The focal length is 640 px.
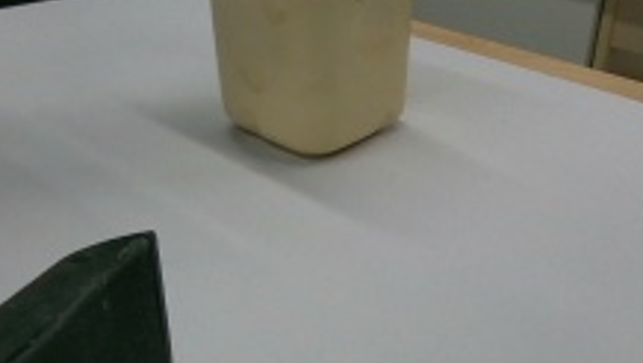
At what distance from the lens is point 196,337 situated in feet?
0.736

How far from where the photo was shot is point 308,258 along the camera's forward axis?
0.262m

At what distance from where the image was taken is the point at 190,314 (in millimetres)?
235

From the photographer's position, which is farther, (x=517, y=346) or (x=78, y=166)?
(x=78, y=166)

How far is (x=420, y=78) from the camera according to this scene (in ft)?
1.427

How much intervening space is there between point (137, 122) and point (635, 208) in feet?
0.884

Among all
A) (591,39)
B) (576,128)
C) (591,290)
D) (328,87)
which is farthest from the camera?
(591,39)

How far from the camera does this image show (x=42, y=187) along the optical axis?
316 mm

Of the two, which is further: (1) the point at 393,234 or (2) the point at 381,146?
(2) the point at 381,146

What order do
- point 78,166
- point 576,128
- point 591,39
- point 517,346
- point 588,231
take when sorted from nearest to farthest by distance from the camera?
point 517,346 < point 588,231 < point 78,166 < point 576,128 < point 591,39

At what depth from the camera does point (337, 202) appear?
0.980ft

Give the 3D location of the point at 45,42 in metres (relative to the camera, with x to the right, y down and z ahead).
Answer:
(-0.196, -0.099, 0.498)

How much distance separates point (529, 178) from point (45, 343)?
0.922 feet

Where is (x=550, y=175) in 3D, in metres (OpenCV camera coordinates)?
(0.117, -0.003, 0.317)

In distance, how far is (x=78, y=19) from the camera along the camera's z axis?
0.548m

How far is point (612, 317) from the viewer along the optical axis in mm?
224

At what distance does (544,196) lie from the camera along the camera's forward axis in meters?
0.300

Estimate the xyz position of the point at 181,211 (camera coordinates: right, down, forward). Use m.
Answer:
(-0.061, 0.013, 0.295)

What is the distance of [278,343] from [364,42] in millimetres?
157

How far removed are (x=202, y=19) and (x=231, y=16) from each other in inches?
9.55

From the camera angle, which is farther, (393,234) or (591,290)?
(393,234)

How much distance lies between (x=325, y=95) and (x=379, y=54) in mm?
36

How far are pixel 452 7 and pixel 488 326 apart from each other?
5.083 feet
